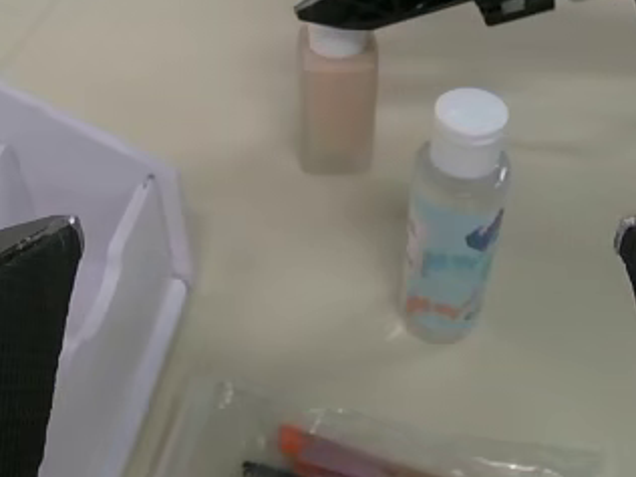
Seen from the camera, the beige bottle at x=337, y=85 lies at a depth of 33.1 cm.
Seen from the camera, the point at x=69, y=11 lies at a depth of 48.1 cm.
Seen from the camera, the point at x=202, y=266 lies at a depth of 33.7 cm.
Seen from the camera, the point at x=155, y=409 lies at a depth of 29.2 cm.
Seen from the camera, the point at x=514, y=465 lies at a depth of 27.6 cm.
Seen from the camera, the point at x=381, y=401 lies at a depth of 29.4 cm.
